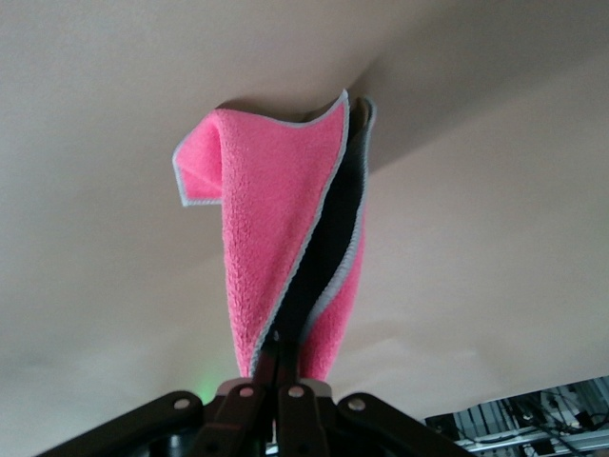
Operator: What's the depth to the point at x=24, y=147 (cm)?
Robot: 31cm
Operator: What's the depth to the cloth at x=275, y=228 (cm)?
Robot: 19cm
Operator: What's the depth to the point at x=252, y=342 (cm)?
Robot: 15cm
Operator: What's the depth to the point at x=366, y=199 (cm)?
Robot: 35cm
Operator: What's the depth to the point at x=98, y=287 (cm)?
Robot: 44cm
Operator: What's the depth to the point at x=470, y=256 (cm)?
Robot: 41cm
